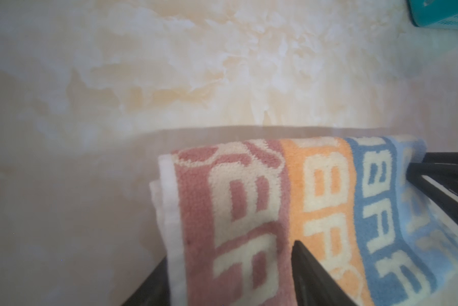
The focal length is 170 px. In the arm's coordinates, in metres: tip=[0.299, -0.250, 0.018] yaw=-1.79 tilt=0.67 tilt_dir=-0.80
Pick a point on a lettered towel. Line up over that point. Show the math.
Lettered towel: at (243, 198)
Where the gripper would land: (227, 241)
Gap right in the picture ~ -0.004 m
Gap up in the picture ~ 0.030 m
Picture right, in the arm's axes = (cos(yaw), sin(yaw)) = (cos(-1.79), sin(-1.79)) = (-0.217, -0.976)
Picture up, in the arm's axes = (-sin(yaw), cos(yaw)) = (0.976, -0.217)
Move = gap right * picture right + gap up * picture up = -0.004 * (-0.217, -0.976) + 0.030 * (0.976, -0.217) = (0.030, -0.003) m
Goal = tip + move = (0.299, -0.250) + (0.030, -0.003) = (0.329, -0.253) m
Distance to move = sqrt(0.030**2 + (-0.003)**2) = 0.030 m
Lined up before the move (within 0.02 m)? 0.030 >= 0.02, so no
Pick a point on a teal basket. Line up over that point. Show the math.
Teal basket: at (441, 14)
Where the gripper would land: (227, 241)
Gap right in the picture ~ 0.261 m
Gap up in the picture ~ 0.213 m
Picture right, in the arm's axes = (cos(yaw), sin(yaw)) = (cos(-1.79), sin(-1.79)) = (-0.217, -0.976)
Picture up, in the arm's axes = (-sin(yaw), cos(yaw)) = (0.976, -0.217)
Move = gap right * picture right + gap up * picture up = 0.261 * (-0.217, -0.976) + 0.213 * (0.976, -0.217) = (0.151, -0.301) m
Goal = tip + move = (0.299, -0.250) + (0.151, -0.301) = (0.450, -0.551) m
Distance to move = sqrt(0.151**2 + (-0.301)**2) = 0.337 m
Lined up before the move (within 0.02 m)? 0.337 >= 0.02, so no
